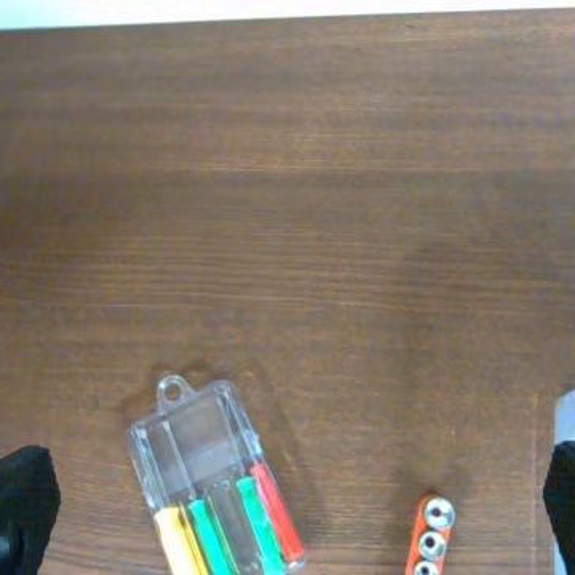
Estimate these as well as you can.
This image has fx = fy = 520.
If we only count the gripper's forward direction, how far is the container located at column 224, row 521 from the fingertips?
14 centimetres.

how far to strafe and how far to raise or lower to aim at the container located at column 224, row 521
Left by 5 centimetres, down by 18 centimetres.

